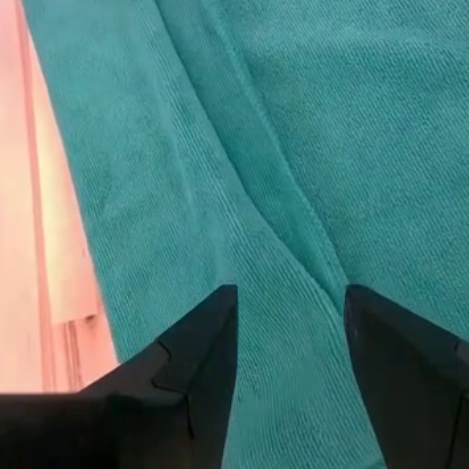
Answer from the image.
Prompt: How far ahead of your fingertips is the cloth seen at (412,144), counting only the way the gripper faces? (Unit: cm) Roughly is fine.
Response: 5

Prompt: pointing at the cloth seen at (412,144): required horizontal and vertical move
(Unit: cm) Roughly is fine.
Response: right by 4 / up by 3

